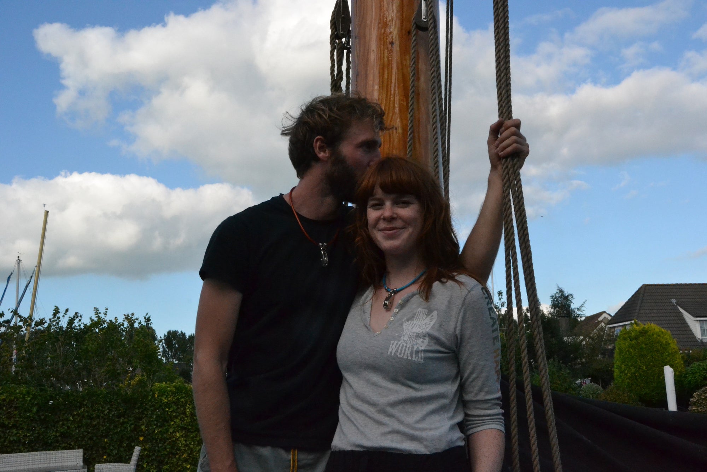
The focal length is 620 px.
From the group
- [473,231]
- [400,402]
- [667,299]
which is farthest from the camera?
[667,299]

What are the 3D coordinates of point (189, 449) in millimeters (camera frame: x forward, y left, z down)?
(9820, 2589, 3363)

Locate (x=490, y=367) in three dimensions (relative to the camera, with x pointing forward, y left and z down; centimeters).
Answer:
(153, -34, 32)

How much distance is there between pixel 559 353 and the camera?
2753 centimetres

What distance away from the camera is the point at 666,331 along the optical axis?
60.6ft

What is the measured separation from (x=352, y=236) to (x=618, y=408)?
4.64 ft

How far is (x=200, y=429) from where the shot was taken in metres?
1.62

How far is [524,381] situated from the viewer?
1.91 m

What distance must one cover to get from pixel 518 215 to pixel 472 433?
2.31ft

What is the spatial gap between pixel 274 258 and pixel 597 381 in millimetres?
29506

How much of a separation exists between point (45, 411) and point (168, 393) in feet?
5.78

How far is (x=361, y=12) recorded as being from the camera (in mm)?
2570

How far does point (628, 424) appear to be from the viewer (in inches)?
93.8

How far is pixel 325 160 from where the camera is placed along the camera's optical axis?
193 cm

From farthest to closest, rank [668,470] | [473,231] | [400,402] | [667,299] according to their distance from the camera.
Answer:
[667,299] > [668,470] > [473,231] > [400,402]

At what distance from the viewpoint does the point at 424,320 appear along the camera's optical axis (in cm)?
155

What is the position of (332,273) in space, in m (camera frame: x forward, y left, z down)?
(1.82, 0.06, 0.11)

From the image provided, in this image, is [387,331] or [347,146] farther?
[347,146]

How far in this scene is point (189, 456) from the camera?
32.2 feet

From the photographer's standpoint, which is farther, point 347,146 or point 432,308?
point 347,146

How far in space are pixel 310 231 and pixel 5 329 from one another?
1339 centimetres

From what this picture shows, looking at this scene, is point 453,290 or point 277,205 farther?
point 277,205

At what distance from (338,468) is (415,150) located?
1.24 m
